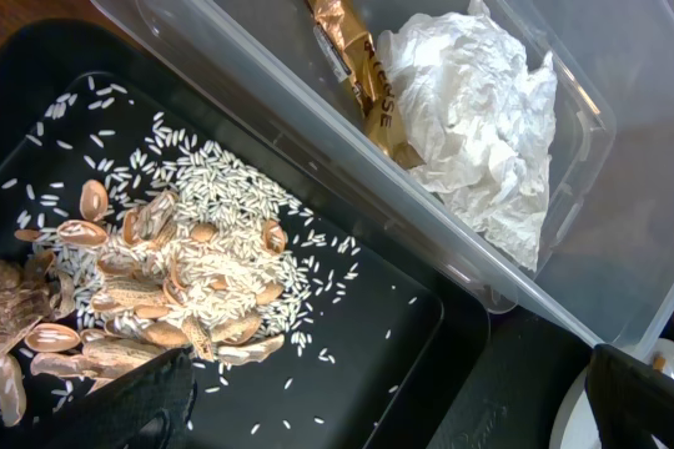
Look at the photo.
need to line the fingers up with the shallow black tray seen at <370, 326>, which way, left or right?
Pretty sure it's left.
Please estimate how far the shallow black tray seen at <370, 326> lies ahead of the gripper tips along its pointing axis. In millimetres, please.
Looks like 138 mm.
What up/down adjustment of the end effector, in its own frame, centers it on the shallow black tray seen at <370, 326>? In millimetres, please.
Move 103 mm down.
